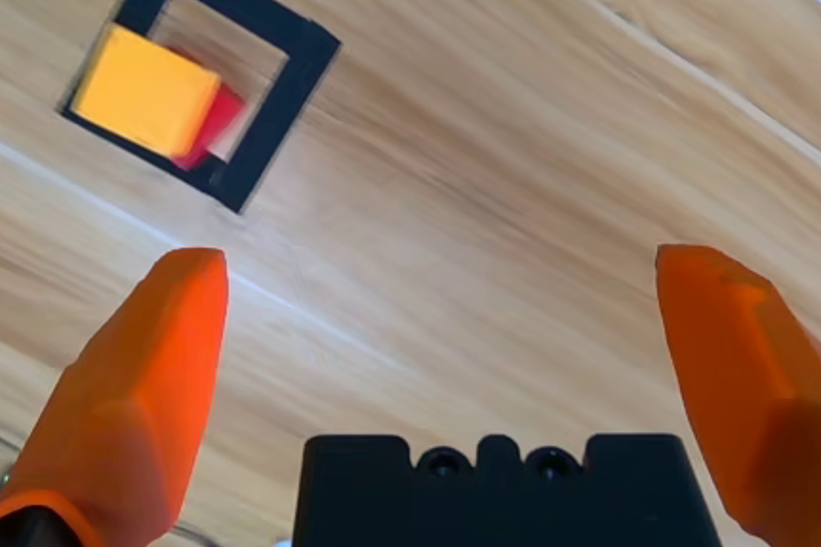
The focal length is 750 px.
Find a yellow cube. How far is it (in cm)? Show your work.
Location: (143, 92)
Opposite edges: (91, 67), (201, 119)
Apparent span = √((201 - 91)² + (119 - 67)²) = 122 px
True span ≈ 4.6 cm
Depth = focal length × true span / apparent span = 750 × 4.6 / 122 = 28.3 cm
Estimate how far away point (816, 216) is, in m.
0.418
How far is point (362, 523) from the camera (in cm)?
7.2
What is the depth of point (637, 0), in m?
0.387
